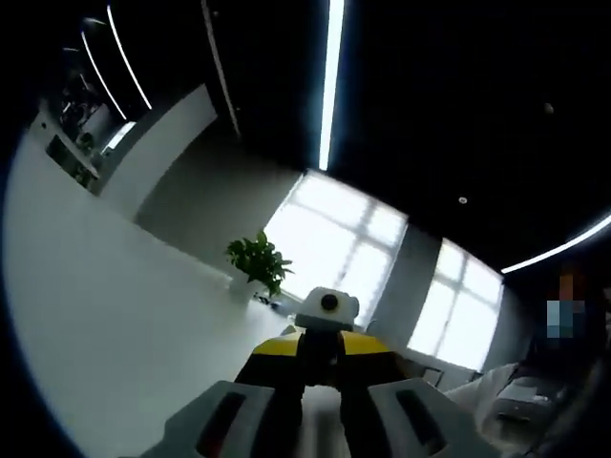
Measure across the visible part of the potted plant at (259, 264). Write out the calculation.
Actual size ≈ 27.4 cm
Edge pixels: (237, 268), (288, 260)
Size in the image = √((288 − 237)² + (268 − 260)²) = 52 px
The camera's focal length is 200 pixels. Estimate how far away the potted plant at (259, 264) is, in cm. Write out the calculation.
Distance = focal length × actual size ÷ size in the image = 200 × 27.4 ÷ 52 = 105.4 cm
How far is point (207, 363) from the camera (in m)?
0.198
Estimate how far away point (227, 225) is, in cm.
250.9
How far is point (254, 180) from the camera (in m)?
2.775
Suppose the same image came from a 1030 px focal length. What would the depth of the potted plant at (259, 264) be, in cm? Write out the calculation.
Distance = focal length × actual size ÷ size in the image = 1030 × 27.4 ÷ 52 = 542.7 cm
